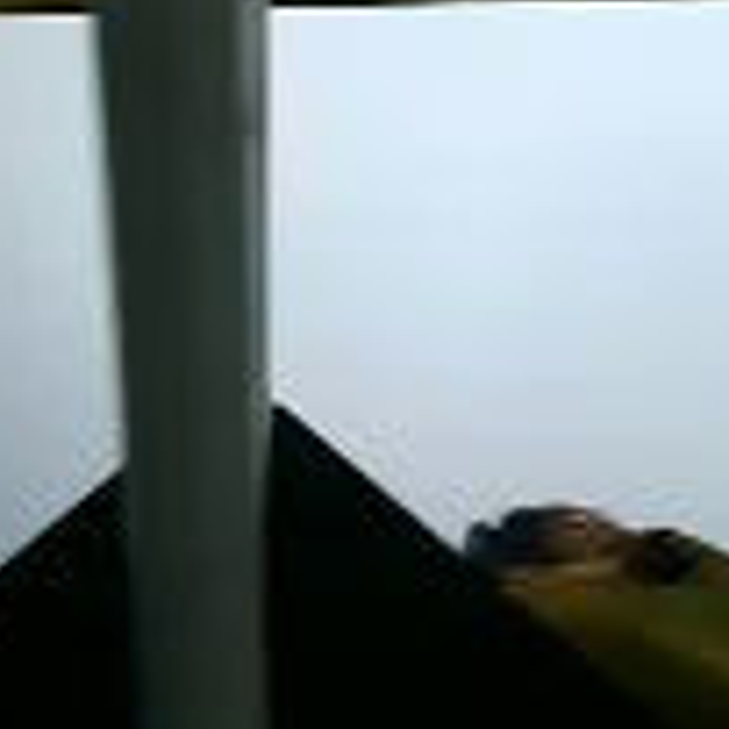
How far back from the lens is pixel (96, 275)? 16.4 inches
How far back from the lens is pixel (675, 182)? 14.9 inches
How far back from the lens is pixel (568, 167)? 15.1 inches
